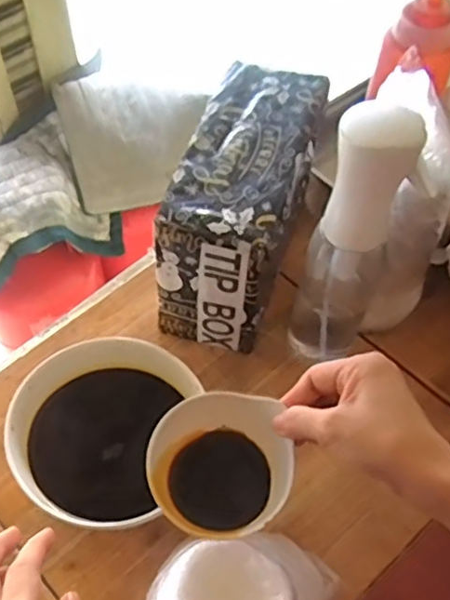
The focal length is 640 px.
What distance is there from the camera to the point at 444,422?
645mm

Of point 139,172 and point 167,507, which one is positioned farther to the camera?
point 139,172

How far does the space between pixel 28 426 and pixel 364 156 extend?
343 millimetres

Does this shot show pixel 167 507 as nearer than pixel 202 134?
Yes

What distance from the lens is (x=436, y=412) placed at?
0.650 metres

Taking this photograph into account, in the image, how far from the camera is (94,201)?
122.9 centimetres

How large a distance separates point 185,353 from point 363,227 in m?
0.241

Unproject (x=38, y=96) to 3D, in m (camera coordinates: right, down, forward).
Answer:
(-0.372, -0.398, 1.281)

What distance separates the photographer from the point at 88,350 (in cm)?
56.9

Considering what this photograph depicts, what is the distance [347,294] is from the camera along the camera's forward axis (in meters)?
0.628

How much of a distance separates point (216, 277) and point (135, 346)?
0.315 feet

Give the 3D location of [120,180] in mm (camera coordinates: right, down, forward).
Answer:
(-205, -226, 1243)

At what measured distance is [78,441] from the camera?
0.543 m

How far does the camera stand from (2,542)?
0.367 m

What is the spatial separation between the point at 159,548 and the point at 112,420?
0.405 ft

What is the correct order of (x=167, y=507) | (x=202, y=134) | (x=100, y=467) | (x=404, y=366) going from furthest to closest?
(x=404, y=366)
(x=202, y=134)
(x=100, y=467)
(x=167, y=507)

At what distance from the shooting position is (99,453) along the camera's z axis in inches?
21.45

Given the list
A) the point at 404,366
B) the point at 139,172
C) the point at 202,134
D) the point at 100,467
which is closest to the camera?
the point at 100,467

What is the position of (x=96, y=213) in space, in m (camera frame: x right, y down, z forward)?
(-0.251, -0.163, 1.235)

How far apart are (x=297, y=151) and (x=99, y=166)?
71.6 cm

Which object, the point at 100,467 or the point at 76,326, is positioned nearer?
the point at 100,467

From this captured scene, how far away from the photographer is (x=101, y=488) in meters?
0.530

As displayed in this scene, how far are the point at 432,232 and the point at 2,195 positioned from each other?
81.8cm
